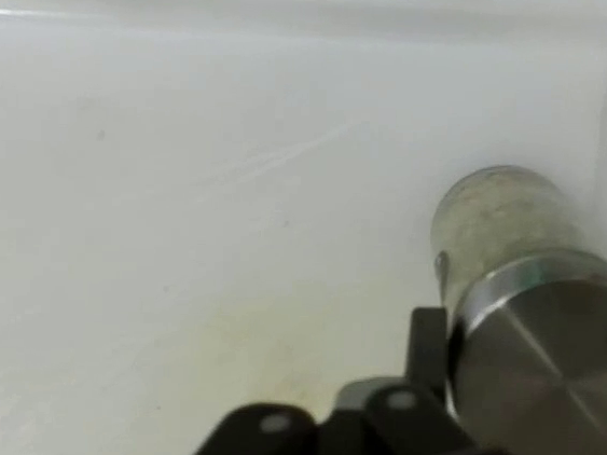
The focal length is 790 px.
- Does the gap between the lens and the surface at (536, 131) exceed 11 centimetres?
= Yep
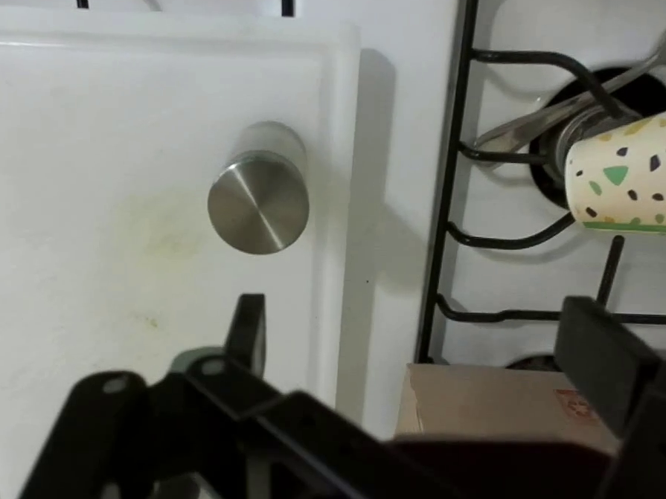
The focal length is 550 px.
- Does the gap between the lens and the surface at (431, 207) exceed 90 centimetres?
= Nope
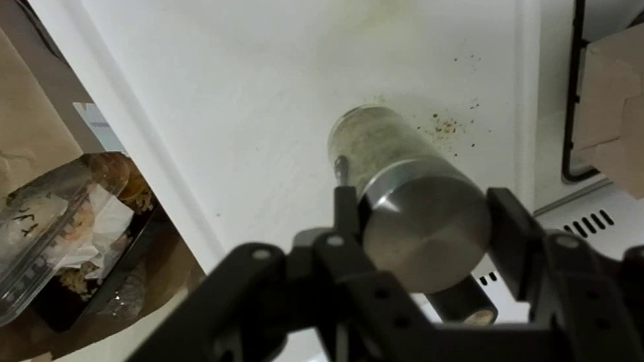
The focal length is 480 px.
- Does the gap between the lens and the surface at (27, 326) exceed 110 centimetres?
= Nope
